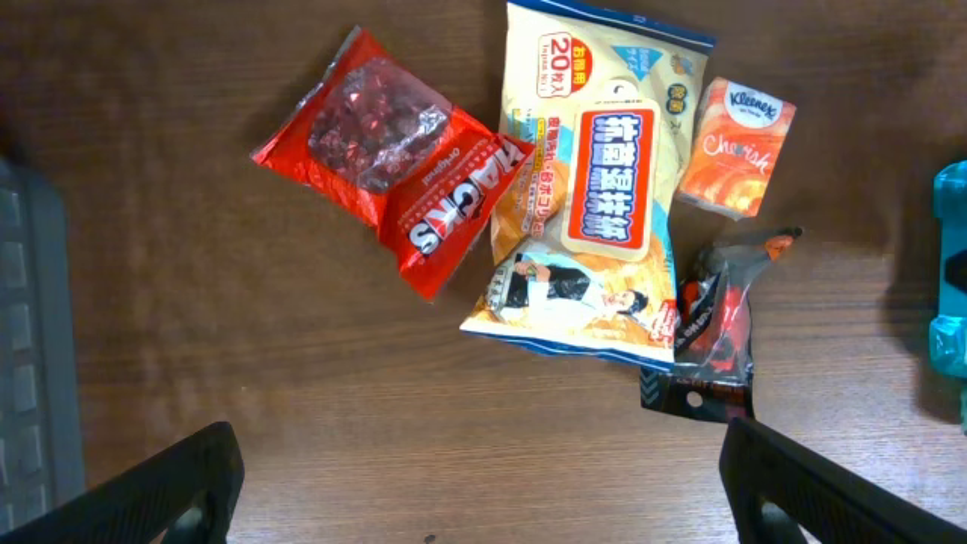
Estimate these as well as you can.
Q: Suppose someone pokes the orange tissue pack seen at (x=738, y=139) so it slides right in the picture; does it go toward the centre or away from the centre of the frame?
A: away from the centre
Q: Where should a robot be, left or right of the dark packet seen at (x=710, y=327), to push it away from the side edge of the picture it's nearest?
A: right
